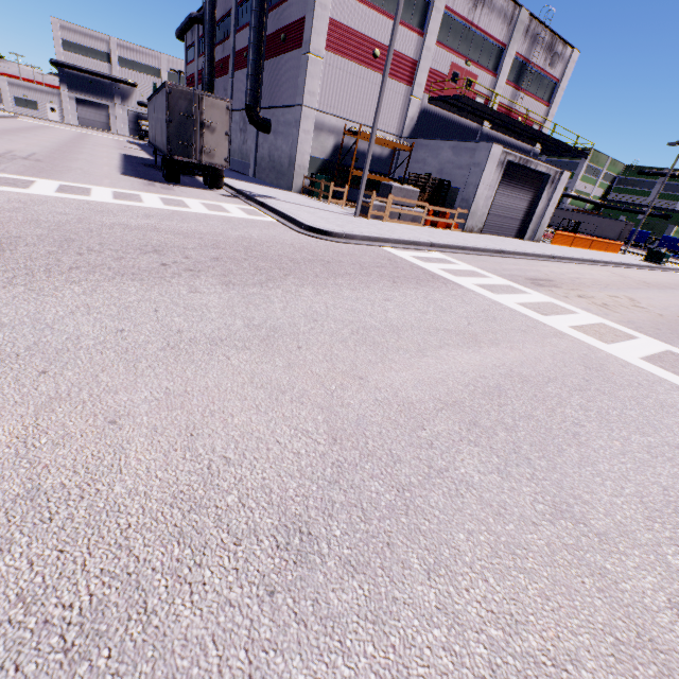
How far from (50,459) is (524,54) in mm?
37716

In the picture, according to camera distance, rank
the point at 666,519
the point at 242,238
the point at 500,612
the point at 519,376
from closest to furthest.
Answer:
the point at 500,612 < the point at 666,519 < the point at 519,376 < the point at 242,238

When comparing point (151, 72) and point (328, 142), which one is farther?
point (151, 72)

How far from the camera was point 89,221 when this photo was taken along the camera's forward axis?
7.77 m

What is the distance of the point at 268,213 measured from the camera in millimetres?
13578

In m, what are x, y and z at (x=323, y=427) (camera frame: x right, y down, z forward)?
(-0.15, 0.81, 3.14)

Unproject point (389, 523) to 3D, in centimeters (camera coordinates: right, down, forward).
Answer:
(35, 129, 239)

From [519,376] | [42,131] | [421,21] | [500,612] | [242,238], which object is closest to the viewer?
[500,612]

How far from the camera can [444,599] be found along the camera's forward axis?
2.01m

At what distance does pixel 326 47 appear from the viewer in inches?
778

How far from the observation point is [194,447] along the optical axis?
265cm

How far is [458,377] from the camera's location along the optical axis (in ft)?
14.9

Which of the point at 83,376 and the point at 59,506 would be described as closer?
the point at 59,506

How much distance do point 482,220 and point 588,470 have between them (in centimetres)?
2141

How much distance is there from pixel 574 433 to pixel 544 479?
3.71 feet

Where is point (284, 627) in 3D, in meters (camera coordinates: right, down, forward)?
(-0.28, 1.48, 1.74)

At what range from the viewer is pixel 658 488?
3.30 meters

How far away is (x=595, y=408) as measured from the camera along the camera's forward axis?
14.7 feet

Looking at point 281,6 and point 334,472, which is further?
point 281,6

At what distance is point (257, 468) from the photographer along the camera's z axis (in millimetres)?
2584

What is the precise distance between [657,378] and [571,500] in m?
4.72

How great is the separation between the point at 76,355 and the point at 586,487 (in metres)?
5.01

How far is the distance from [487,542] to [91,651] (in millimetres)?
2332
